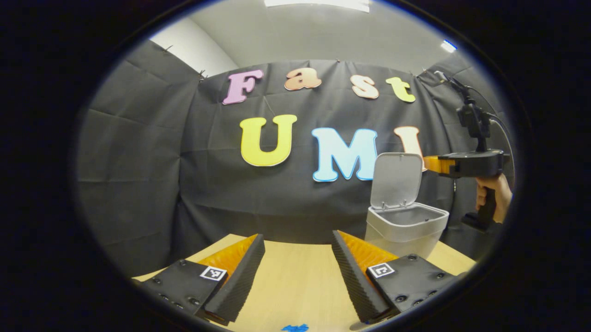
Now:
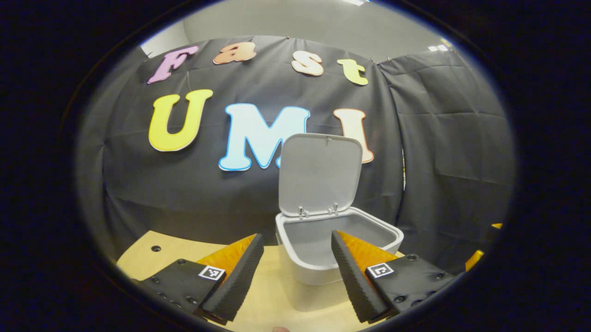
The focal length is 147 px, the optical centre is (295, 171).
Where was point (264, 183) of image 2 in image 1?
[348, 191]
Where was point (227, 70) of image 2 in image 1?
[301, 97]
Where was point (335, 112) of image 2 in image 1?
[395, 131]
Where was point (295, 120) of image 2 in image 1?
[367, 140]
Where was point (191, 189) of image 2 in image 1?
[287, 196]
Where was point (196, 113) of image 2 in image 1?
[286, 135]
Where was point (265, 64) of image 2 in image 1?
[332, 90]
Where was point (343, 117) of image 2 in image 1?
[402, 134]
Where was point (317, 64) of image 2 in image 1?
[372, 87]
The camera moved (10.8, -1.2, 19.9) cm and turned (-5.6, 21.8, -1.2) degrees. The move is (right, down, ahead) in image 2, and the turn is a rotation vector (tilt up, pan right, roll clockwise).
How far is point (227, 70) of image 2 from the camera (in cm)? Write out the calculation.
Same point in image 1: (301, 97)
Lens distortion: too large to triangulate
Depth by eye ≈ 54.0 cm
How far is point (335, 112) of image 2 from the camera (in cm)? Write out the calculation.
Same point in image 1: (395, 131)
Lens distortion: too large to triangulate
Depth by eye ≈ 67.1 cm
